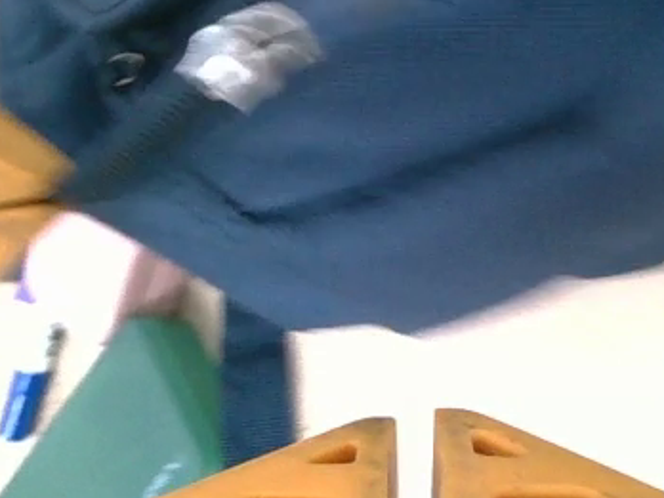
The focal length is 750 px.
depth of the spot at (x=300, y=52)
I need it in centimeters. It's about 11 centimeters away.
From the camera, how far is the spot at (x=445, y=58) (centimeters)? Depth: 11 centimeters.
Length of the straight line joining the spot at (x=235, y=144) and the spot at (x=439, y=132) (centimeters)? That's roughly 3 centimeters.
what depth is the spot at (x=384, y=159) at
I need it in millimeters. The spot at (x=384, y=159) sits about 124 millimeters away.
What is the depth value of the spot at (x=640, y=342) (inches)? It's roughly 7 inches from the lens.
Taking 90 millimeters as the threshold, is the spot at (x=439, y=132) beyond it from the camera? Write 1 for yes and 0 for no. 1
